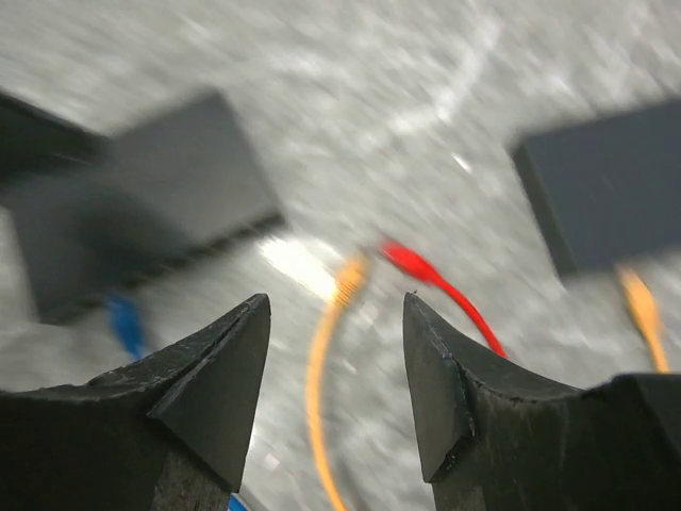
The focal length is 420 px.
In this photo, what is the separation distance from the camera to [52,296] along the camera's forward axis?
0.814 ft

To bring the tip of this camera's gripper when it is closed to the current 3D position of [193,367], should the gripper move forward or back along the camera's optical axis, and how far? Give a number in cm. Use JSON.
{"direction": "back", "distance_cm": 6.6}

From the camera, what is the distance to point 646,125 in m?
0.27

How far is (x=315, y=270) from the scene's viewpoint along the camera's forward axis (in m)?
0.27

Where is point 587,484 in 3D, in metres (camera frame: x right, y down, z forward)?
(0.022, 0.022, 0.039)

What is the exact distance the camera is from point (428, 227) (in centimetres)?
28.1

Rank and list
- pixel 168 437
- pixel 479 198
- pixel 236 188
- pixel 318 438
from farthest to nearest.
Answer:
pixel 479 198 > pixel 236 188 > pixel 318 438 > pixel 168 437

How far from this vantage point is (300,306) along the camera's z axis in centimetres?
26.9

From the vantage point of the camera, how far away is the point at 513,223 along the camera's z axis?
28.0cm

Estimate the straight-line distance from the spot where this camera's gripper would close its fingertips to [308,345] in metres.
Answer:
0.12

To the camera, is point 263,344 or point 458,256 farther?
point 458,256

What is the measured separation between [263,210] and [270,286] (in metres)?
0.05

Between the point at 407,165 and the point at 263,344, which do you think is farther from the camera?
the point at 407,165

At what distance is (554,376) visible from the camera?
255 mm

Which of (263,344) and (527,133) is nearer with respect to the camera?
(263,344)

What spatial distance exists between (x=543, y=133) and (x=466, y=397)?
24.8cm

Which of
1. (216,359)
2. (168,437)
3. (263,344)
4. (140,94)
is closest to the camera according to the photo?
(168,437)

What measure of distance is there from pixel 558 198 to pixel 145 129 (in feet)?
0.88

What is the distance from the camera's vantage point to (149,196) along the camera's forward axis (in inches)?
10.31

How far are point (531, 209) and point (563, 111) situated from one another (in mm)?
82

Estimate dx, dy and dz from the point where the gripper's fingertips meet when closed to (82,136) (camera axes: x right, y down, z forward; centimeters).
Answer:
(-9.9, -6.4, 1.4)

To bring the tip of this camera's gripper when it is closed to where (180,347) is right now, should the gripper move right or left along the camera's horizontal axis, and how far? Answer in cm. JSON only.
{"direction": "left", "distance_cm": 3.3}

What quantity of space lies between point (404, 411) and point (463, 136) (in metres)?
0.19

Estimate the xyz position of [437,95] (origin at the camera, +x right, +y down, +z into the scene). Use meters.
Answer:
(0.065, -0.115, 0.306)

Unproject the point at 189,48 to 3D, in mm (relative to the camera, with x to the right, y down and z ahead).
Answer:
(-122, -158, 320)

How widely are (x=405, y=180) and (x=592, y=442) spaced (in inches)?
10.28

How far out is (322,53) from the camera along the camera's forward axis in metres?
0.32
